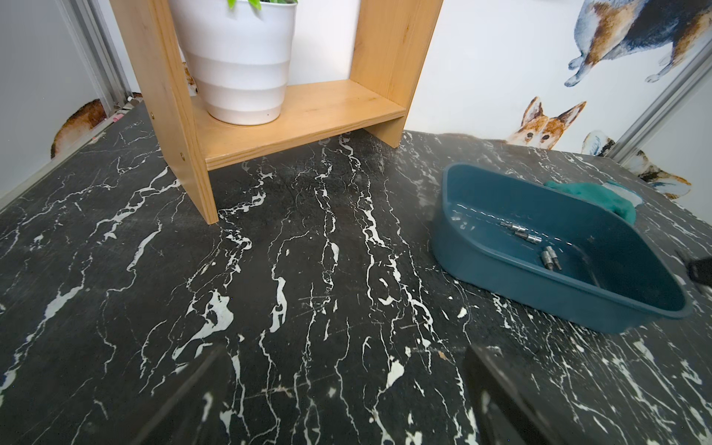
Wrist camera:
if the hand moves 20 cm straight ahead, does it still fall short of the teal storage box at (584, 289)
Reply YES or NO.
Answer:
NO
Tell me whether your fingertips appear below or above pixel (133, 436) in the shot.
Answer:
The fingertips appear above pixel (133, 436) in the shot.
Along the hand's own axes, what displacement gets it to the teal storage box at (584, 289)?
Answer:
Using the gripper's own axes, the move from the fingertips to the teal storage box at (584, 289) is 0.214 m to the right, 0.069 m down and 0.110 m forward.
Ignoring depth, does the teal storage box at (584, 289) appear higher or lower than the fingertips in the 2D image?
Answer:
The teal storage box at (584, 289) is higher in the 2D image.
